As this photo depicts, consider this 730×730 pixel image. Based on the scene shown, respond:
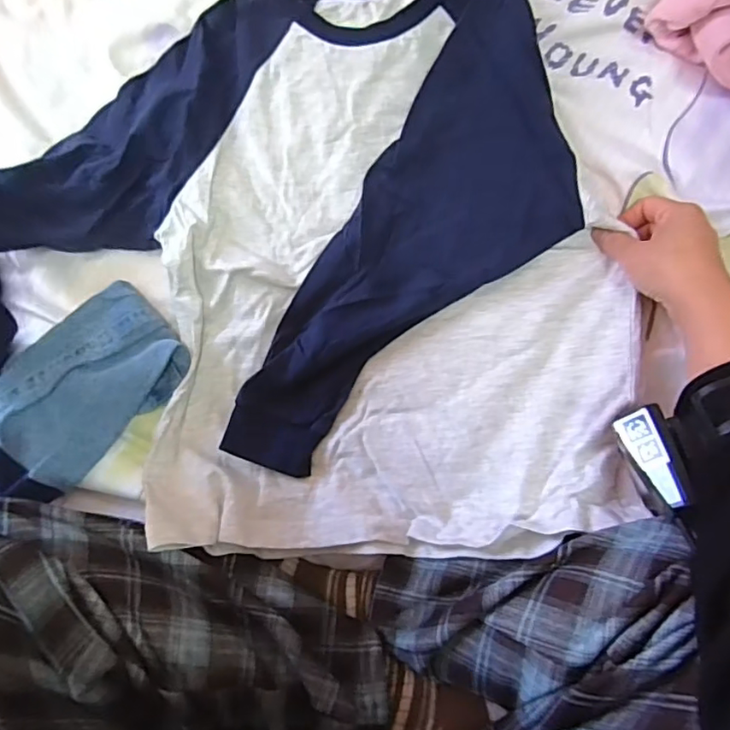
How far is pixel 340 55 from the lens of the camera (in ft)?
1.599

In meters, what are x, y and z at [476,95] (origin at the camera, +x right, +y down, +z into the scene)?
(0.090, -0.216, 0.455)

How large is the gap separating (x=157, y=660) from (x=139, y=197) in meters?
0.366

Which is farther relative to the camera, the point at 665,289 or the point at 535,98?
the point at 535,98

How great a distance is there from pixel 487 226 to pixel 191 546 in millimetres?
334

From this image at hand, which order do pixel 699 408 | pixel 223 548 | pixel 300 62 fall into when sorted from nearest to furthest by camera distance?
pixel 699 408
pixel 223 548
pixel 300 62

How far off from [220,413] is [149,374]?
0.067 meters

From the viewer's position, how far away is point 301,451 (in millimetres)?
462

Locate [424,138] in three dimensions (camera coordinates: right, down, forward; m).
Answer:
(0.049, -0.184, 0.462)

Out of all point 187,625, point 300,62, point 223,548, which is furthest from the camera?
point 300,62

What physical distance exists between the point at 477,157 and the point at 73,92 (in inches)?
14.85

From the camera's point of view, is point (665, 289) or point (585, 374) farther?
point (585, 374)

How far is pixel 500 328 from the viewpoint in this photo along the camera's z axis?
0.449m

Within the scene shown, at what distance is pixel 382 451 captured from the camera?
1.502ft

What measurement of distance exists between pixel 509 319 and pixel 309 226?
0.610ft

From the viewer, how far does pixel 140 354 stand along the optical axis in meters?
0.471

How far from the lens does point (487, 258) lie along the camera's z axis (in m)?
0.448

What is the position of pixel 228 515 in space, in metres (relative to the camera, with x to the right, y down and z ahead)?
(-0.105, 0.117, 0.433)

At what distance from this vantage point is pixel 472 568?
41.6 cm

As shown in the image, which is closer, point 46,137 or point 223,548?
point 223,548

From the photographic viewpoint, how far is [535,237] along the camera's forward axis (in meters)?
0.444

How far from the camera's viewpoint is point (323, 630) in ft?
1.343

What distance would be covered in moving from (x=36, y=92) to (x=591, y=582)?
0.620 meters
